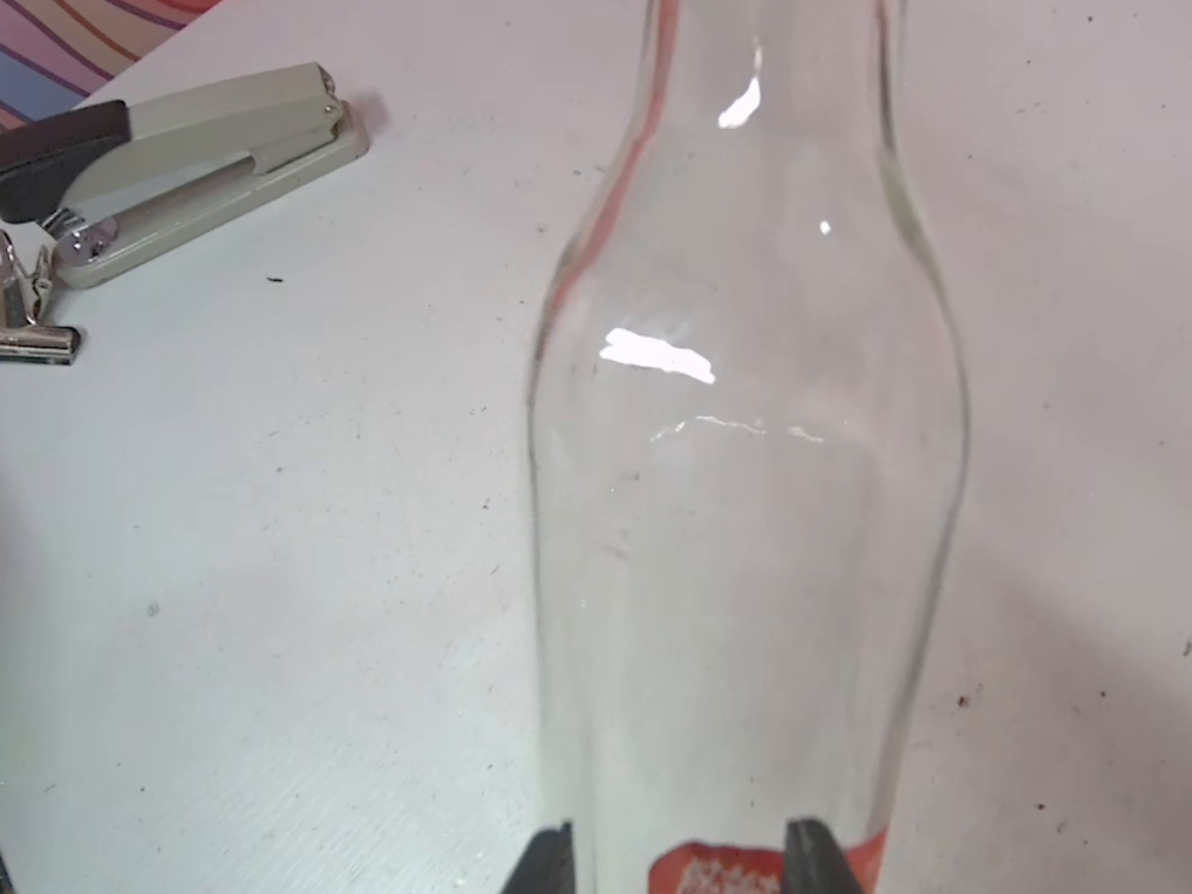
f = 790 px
Give me a length estimate for the stapler at (124, 177).
A. 30.0 cm B. 6.6 cm C. 14.1 cm
Answer: C
At what distance from the camera does the stapler at (124, 177) appear?
A. 54.8 cm B. 33.9 cm
Answer: B
